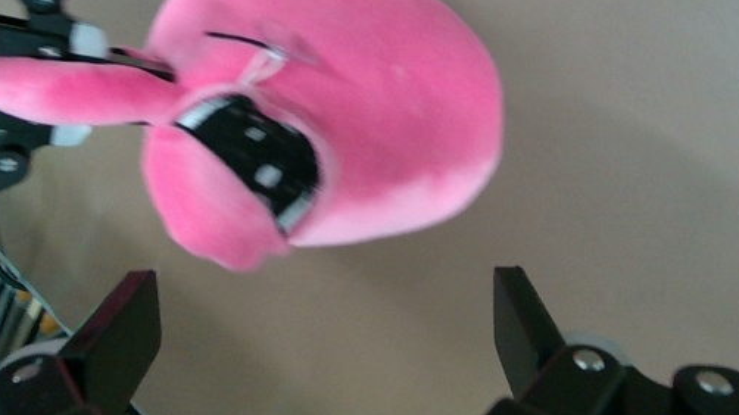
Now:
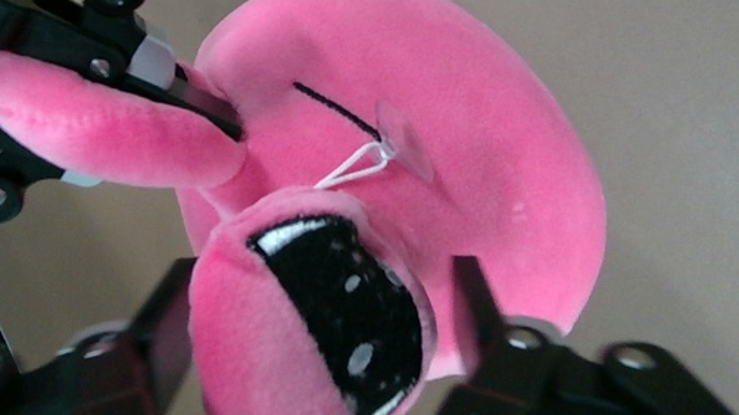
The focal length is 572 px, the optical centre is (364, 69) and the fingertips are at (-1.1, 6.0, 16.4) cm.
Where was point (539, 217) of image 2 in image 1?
[422, 74]
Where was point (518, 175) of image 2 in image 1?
[392, 47]
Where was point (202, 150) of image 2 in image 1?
[139, 88]
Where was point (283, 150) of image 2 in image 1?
[204, 78]
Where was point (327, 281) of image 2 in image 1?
[232, 133]
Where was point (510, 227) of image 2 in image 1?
[397, 86]
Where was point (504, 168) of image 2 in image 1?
[377, 44]
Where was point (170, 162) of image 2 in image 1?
[116, 99]
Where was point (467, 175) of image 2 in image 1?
[348, 56]
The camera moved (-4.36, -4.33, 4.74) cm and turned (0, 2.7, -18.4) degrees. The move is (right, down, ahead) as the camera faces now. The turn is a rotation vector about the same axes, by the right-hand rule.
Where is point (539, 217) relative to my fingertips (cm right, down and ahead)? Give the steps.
In image 1: (422, 74)
Lens distortion: small
Corrected for the turn = (422, 74) rotated by (0, -2.7, 18.4) degrees = (391, 88)
Disparity in x = 391 - 539 = -148 px
Pixels from centre = 391 - 364 = 27 px
Depth = (focal length * move right - pixels from centre * move ahead) / disparity = (572 * (-4.36) - 27 * 4.74) / (-148) = (-2493.92 - 127.98) / (-148) = -2621.9 / (-148) = 17.7 cm
Right of the camera = (x - centre x) * depth / focal length = (539 - 364) * 17.7 / 572 = 5.4 cm
Down from the camera = (y - centre y) * depth / focal length = (217 - 69) * 17.7 / 572 = 4.6 cm
From the fingertips = (right, down, depth) - fingertips = (5.4, 4.6, 17.7) - (-1.1, 6.0, 16.4) = (6.5, -1.4, 1.3) cm
Between the fingers? no
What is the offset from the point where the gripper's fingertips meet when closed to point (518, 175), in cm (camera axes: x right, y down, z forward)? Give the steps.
In image 1: (392, 47)
Lens distortion: small
Corrected for the turn = (392, 47) rotated by (0, -2.7, 18.4) degrees = (371, 53)
Disparity in x = 371 - 518 = -147 px
Pixels from centre = 371 - 364 = 7 px
Depth = (focal length * move right - pixels from centre * move ahead) / disparity = (572 * (-4.36) - 7 * 4.74) / (-147) = (-2493.92 - 33.18) / (-147) = -2527.1 / (-147) = 17.2 cm
Right of the camera = (x - centre x) * depth / focal length = (518 - 364) * 17.2 / 572 = 4.6 cm
Down from the camera = (y - centre y) * depth / focal length = (175 - 69) * 17.2 / 572 = 3.2 cm
From the fingertips = (right, down, depth) - fingertips = (4.6, 3.2, 17.2) - (-1.1, 6.0, 16.4) = (5.7, -2.8, 0.8) cm
Between the fingers? no
